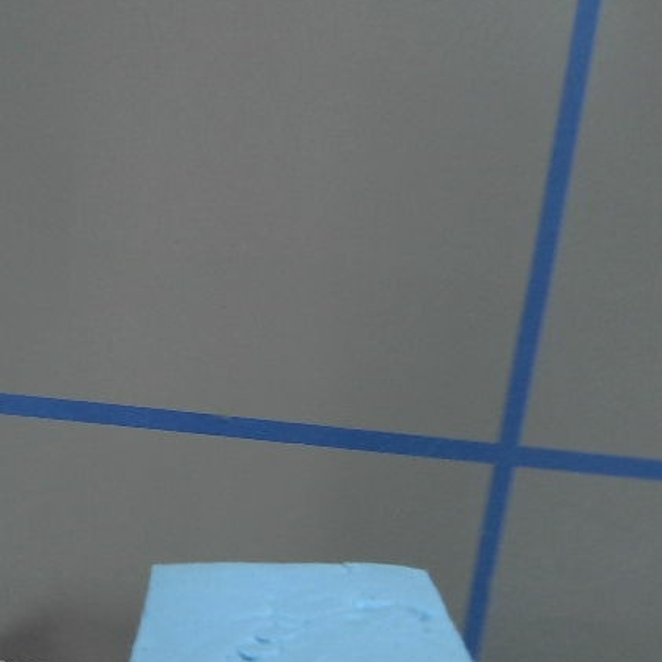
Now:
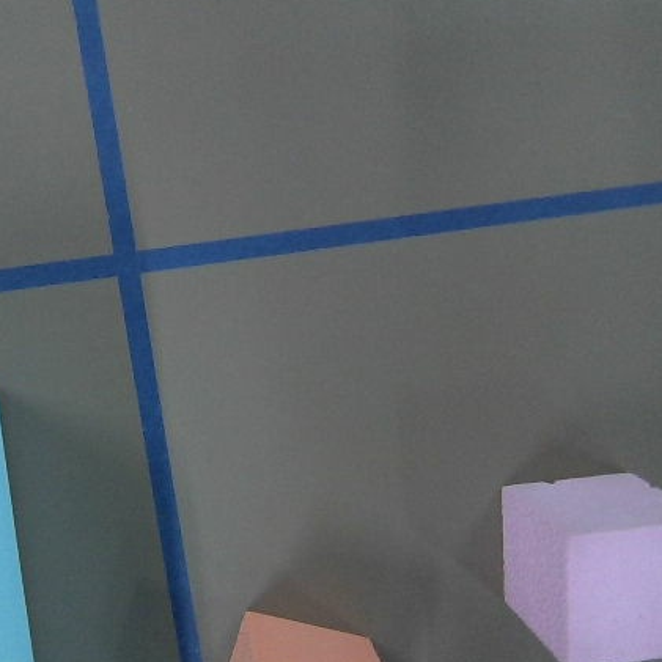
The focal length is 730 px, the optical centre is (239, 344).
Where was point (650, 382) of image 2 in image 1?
[136, 596]
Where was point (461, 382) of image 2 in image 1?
out of view
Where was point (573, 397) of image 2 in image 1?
[56, 591]
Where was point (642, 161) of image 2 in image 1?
[157, 388]
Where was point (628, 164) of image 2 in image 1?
[142, 388]
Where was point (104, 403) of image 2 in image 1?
out of view
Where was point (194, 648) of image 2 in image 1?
out of view
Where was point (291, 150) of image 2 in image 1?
out of view
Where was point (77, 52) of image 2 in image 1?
out of view
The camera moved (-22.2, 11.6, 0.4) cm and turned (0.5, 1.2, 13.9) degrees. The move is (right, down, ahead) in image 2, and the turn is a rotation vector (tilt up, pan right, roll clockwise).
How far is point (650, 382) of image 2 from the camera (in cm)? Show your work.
Same point in image 1: (136, 596)
Lens distortion: small
Corrected for the turn = (136, 596) rotated by (-0.5, -1.2, -13.9) degrees = (185, 623)
Shift in x = 185 - 650 = -465 px
Pixels from centre = 185 - 239 = -54 px
Depth = (focal length * move right - pixels from centre * move ahead) / shift = (730 * (-22.2) - (-54) * 0.4) / (-465) = (-16206 - (-21.6)) / (-465) = -16184.4 / (-465) = 34.8 cm
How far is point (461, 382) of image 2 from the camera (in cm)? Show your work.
Same point in image 1: out of view, so can't triangulate
Estimated depth: about 34.1 cm
